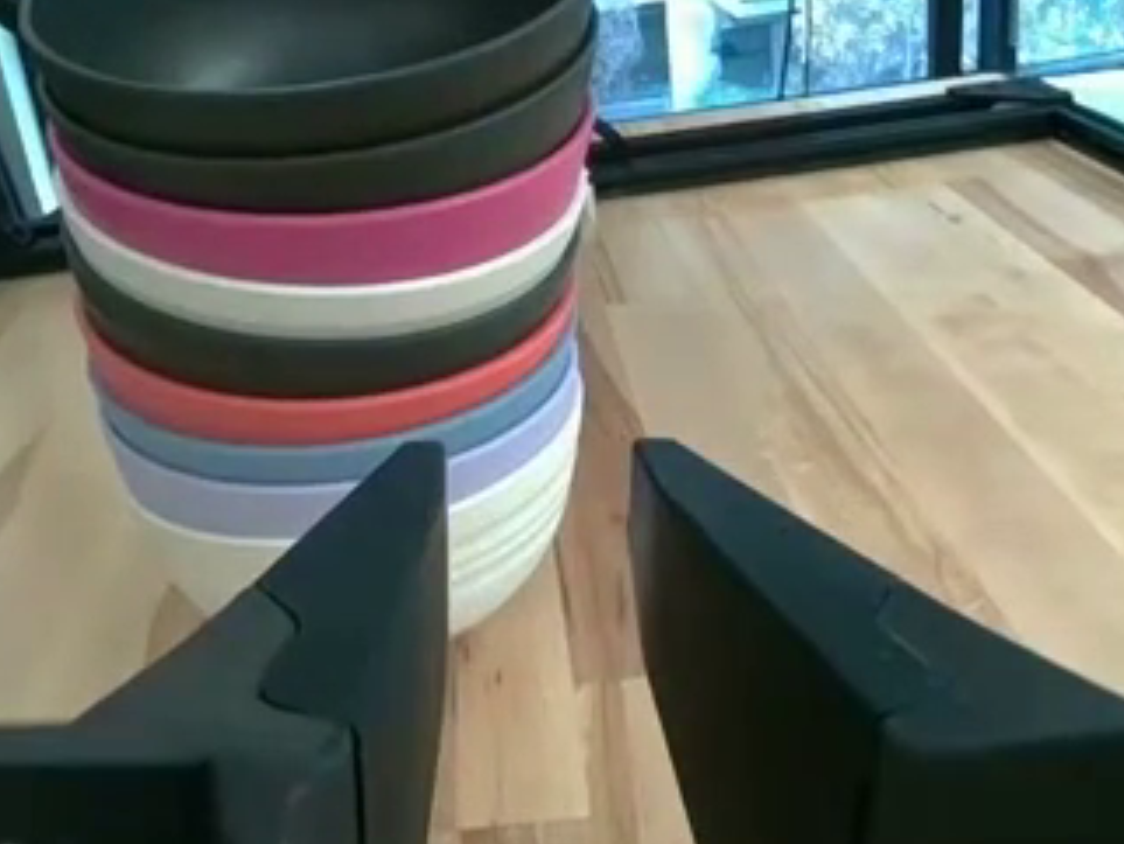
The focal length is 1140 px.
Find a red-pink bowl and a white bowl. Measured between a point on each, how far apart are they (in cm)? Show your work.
Red-pink bowl: at (418, 239), depth ~ 26.8 cm
White bowl: at (271, 309), depth ~ 27.2 cm
Difference across the image ~ 3.9 cm
Depth difference = 27.2 - 26.8 = 0.4 cm
Total distance = sqrt(difference across the image**2 + depth difference**2) = sqrt(3.9**2 + 0.4**2) = 3.9 cm
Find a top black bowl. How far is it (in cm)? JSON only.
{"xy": [327, 12], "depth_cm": 35.7}
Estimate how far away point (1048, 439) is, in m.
0.431
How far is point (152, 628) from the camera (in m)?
0.400
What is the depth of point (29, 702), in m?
0.371
